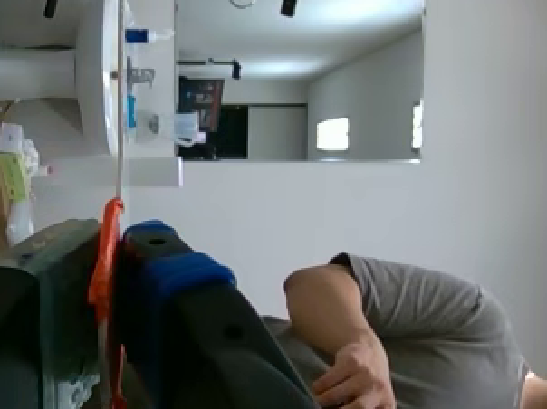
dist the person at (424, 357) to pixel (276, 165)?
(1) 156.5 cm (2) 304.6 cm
1
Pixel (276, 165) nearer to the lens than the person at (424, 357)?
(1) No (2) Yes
1
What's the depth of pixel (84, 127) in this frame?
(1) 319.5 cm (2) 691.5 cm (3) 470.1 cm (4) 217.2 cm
4
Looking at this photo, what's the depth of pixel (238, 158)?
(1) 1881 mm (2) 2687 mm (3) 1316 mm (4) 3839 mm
2
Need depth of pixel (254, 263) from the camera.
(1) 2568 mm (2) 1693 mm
1
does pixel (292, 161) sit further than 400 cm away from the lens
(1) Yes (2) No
2
